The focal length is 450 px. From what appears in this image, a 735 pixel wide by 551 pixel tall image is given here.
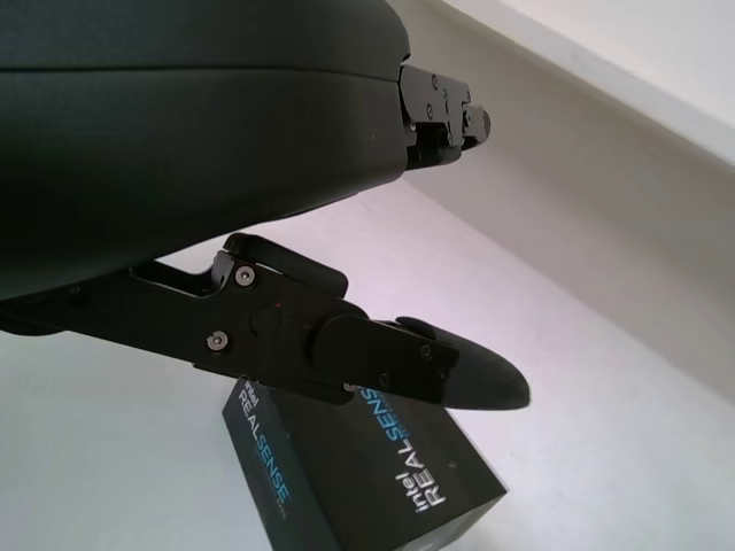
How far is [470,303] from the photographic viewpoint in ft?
1.258

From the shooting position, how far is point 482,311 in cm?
38.3

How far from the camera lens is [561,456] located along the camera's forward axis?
0.291 meters

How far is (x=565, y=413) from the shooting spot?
328 mm

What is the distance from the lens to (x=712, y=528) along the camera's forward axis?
29.9cm

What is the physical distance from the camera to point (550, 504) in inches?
9.90

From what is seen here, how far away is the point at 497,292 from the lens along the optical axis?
417 millimetres

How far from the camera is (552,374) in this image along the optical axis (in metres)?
0.359
